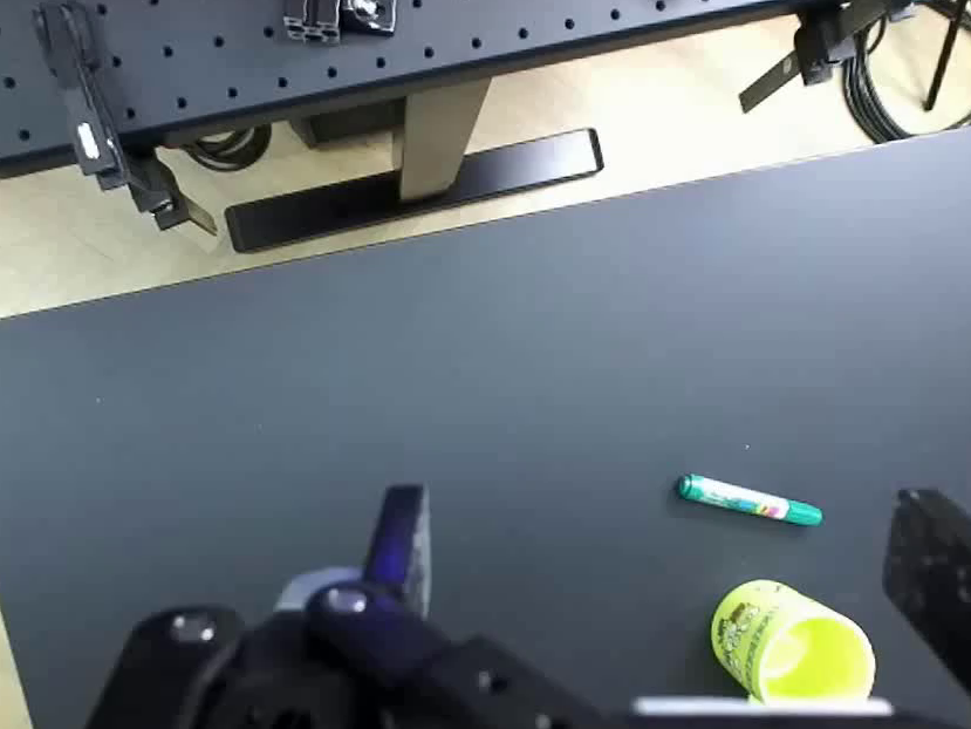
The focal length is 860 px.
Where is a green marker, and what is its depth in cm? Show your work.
Pixel: (724, 495)
Edge pixels: (677, 483), (821, 519)
Apparent span = √((821 - 677)² + (519 - 483)²) = 148 px
Physical span ≈ 12.3 cm
Depth = focal length × physical span / apparent span = 860 × 12.3 / 148 = 71.5 cm
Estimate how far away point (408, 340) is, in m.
0.65
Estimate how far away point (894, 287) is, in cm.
69.6
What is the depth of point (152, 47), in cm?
51.8
